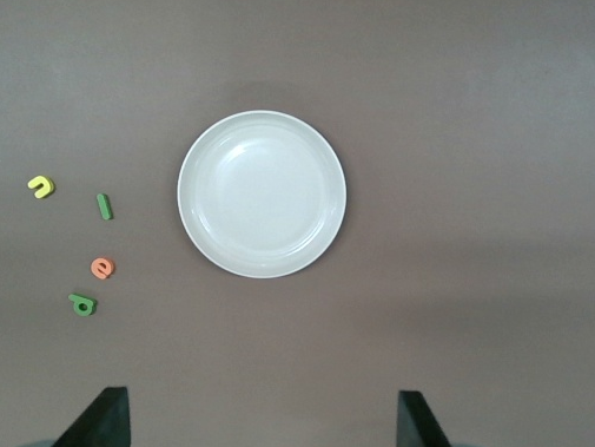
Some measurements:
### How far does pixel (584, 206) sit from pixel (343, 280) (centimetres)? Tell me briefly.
From pixel (343, 280) to pixel (584, 206) it is 31.4 cm.

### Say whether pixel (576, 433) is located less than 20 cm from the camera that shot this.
no

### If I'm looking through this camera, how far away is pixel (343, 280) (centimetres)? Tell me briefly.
The range from the camera to pixel (343, 280) is 58.0 cm.

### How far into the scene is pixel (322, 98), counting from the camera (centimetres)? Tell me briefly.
Pixel (322, 98) is at a depth of 54.4 cm.

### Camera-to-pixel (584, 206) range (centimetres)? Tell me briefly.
Pixel (584, 206) is at a depth of 56.3 cm.

